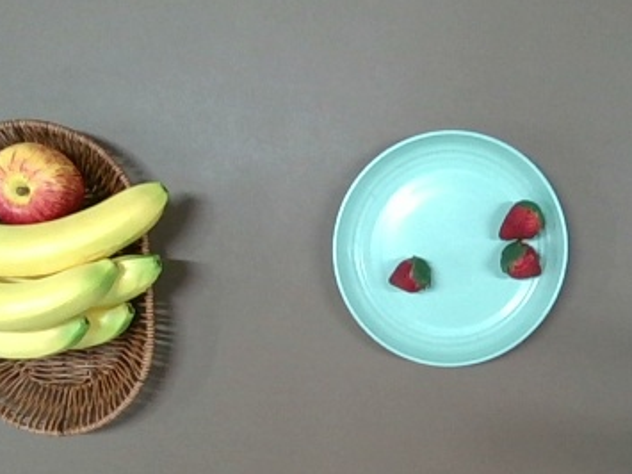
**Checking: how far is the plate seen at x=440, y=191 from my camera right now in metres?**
0.595

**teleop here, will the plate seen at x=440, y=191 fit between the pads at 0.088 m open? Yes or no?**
No.

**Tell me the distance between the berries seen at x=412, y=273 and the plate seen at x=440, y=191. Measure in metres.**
0.078

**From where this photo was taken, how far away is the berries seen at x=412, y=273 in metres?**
0.580

